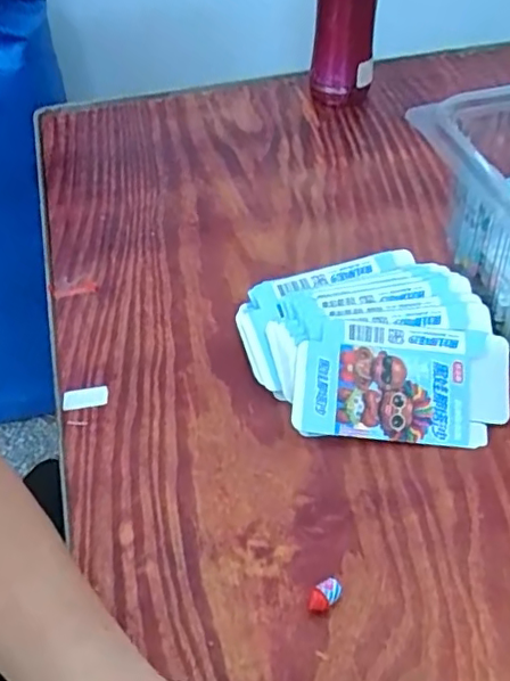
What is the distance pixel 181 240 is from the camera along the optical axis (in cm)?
59.6

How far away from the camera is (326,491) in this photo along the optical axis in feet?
1.343

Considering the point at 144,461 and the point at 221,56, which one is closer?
the point at 144,461

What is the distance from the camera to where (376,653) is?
1.109ft

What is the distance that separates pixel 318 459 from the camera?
0.429m

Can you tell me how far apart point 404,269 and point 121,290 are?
238 mm

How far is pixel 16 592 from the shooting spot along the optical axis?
0.288 m

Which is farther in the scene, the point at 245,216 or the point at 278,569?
the point at 245,216

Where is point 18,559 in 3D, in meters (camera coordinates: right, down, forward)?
(-0.114, 0.106, 0.301)

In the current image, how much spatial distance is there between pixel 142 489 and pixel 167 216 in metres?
0.297

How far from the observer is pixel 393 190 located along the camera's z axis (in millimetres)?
649

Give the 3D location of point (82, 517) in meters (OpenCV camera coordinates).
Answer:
(-0.112, 0.115, 0.405)

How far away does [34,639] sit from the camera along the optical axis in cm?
27.5

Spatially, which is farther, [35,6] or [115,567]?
[35,6]

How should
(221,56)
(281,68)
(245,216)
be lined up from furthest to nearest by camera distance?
(221,56) > (281,68) > (245,216)

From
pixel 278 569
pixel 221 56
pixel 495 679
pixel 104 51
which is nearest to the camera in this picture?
pixel 495 679

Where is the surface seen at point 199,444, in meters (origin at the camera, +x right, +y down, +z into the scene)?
(-0.038, 0.072, 0.436)

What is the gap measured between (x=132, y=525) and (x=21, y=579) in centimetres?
11.0

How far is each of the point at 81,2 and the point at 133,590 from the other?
92.7 cm

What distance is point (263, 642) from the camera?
0.342 metres

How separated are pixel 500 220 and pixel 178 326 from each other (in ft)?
0.837

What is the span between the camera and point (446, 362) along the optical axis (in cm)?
44.5

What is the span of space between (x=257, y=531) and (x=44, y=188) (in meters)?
0.424
